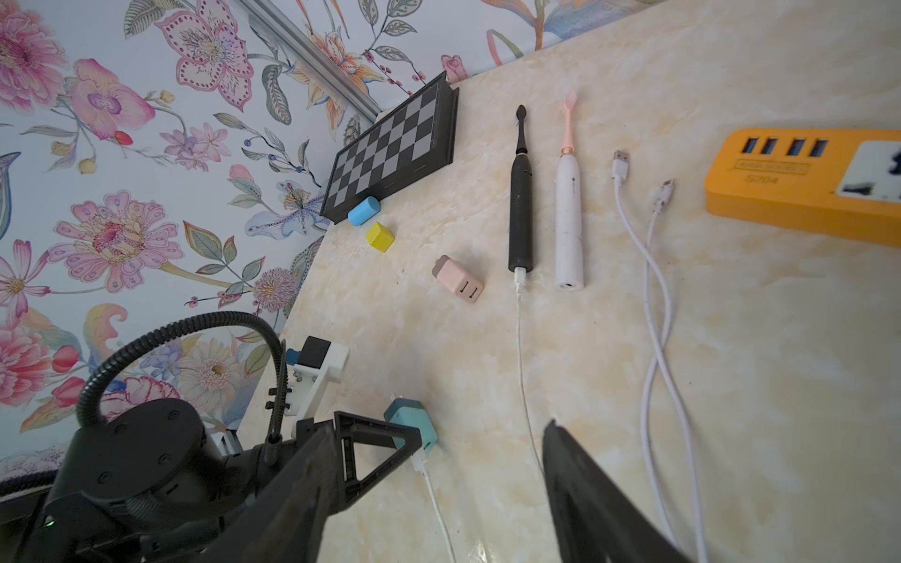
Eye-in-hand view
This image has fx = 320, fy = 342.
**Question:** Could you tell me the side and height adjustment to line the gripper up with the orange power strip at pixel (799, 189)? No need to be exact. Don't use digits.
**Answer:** Right by twenty-two centimetres, up by four centimetres

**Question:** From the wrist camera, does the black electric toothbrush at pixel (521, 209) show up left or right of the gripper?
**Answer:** Right

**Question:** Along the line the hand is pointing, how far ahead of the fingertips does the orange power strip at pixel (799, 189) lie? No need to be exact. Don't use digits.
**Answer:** Thirteen centimetres

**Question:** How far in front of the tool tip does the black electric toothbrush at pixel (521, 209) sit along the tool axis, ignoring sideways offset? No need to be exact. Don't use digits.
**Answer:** Twenty-seven centimetres

